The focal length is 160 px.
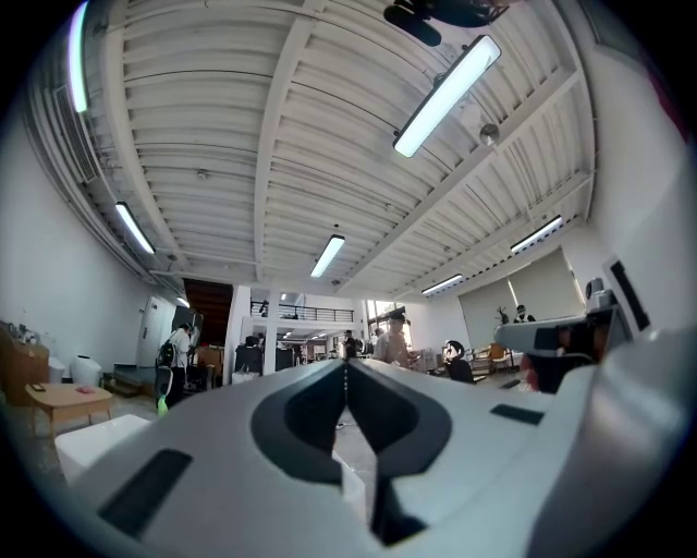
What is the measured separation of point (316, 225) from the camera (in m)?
2.239

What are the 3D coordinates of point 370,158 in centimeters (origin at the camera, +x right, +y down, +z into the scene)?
(24.7, -121.1, 142.5)

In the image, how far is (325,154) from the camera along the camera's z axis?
1.364 meters

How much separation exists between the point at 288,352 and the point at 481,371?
5400mm

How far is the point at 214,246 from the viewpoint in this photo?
2.392 m

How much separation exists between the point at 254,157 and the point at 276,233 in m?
1.177

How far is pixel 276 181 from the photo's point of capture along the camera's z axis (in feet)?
5.142

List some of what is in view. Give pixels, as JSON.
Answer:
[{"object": "ceiling lights", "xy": [447, 95]}]

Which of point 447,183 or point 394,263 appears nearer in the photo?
point 447,183

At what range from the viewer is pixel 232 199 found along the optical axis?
1.677 meters

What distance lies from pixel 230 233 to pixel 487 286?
6.617m

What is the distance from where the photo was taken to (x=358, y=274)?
3313 millimetres

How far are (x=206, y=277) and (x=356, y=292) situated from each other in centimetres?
365.0

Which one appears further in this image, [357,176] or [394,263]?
[394,263]

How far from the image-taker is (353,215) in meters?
2.127

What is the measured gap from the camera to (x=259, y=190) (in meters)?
1.471

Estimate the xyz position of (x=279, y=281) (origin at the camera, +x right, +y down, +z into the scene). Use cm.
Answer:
(-152.3, 6.5, 358.6)

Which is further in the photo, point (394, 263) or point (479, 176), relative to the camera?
point (394, 263)
